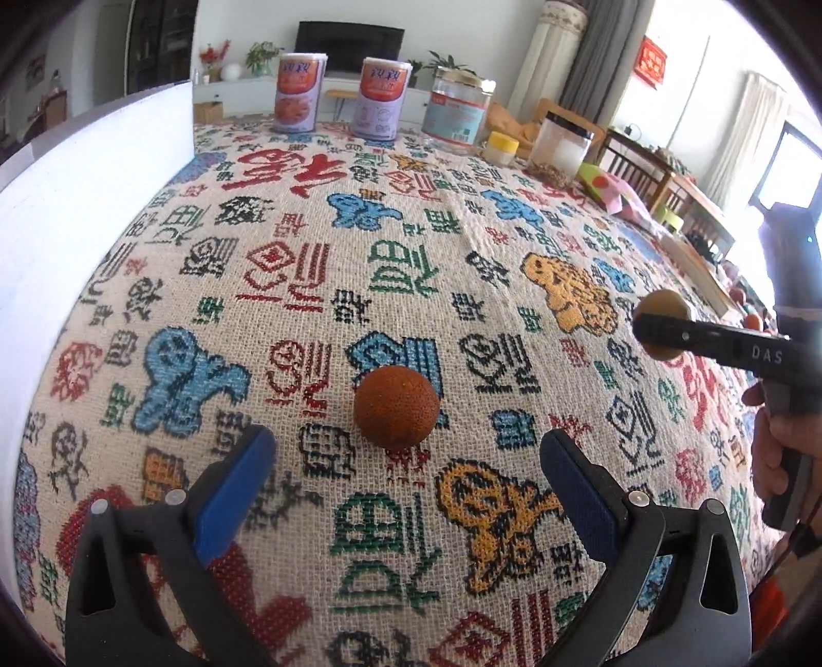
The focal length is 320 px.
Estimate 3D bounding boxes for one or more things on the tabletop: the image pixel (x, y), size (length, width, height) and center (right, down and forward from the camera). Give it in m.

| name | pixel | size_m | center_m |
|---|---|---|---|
| orange ball | [396, 408] | [0.029, 0.026, 0.026] | [-0.007, 0.031, 0.115] |

